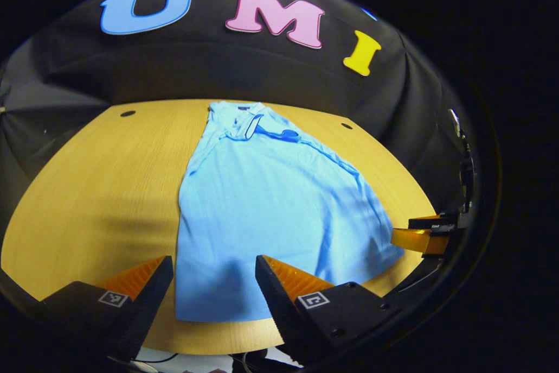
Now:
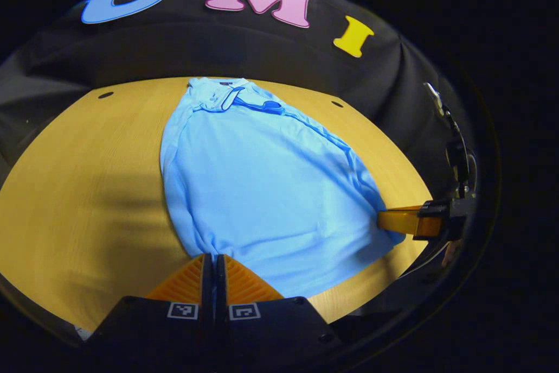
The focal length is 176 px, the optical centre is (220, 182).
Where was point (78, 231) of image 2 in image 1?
[115, 250]
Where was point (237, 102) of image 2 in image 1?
[258, 130]
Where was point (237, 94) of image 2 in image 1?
[258, 122]
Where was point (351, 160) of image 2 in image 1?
[360, 185]
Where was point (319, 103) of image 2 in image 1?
[329, 126]
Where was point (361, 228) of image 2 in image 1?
[366, 247]
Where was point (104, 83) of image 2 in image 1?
[124, 100]
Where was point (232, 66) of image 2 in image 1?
[248, 89]
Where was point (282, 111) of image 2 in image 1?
[298, 139]
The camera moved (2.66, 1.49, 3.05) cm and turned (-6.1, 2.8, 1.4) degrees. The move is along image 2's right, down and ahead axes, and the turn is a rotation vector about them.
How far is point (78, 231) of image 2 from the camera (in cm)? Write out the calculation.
Match in image 1: (115, 250)
Lens distortion: too large to triangulate
Estimated depth ≈ 14.0 cm
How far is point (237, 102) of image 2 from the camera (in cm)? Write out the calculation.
Match in image 1: (258, 130)
Lens distortion: too large to triangulate
Estimated depth ≈ 33.8 cm
